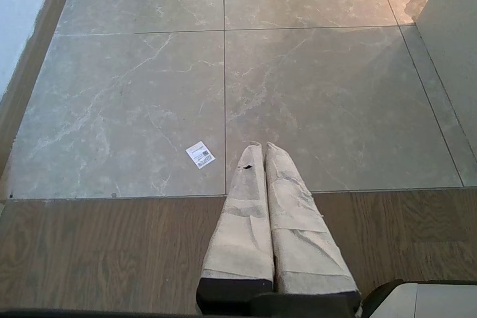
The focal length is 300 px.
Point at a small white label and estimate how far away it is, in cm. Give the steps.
Location: (199, 153)
Edges: (193, 145), (207, 164)
Size in pixels = sqrt((207 - 193)^2 + (164 - 145)^2) = 24 px
True size ≈ 6.7 cm
Depth = focal length * true size / size in pixels = 300 * 6.7 / 24 = 83.8 cm
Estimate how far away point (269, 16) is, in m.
1.058
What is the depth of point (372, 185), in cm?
75.8
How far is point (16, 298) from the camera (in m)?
0.648
